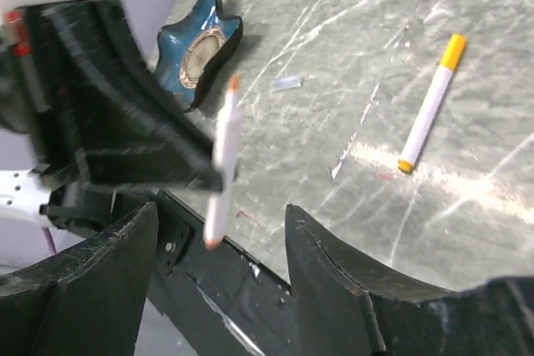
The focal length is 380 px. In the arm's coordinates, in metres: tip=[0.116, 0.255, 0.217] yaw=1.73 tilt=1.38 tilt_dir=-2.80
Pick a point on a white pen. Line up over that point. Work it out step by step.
White pen: pixel (226, 148)
Where the gripper would land: (422, 276)
Error right in the picture ≈ -0.023 m
Error up in the picture ≈ 0.048 m
Picture right, in the arm's axes = (cos(yaw), sin(yaw)) = (cos(1.73), sin(1.73)) = (-0.159, 0.987)
Picture up, in the arm's axes = (-sin(yaw), cos(yaw)) = (-0.987, -0.159)
Move = error right · picture right + error up · picture up = -0.023 · (-0.159, 0.987) + 0.048 · (-0.987, -0.159) = (-0.044, -0.030) m
Goal = tip + move = (0.116, 0.255) + (-0.044, -0.030) = (0.072, 0.225) m
Length of the move = √((-0.044)² + (-0.030)²) = 0.053 m
Lined up before moving (within 0.02 m)? 0.053 ≥ 0.02, so no
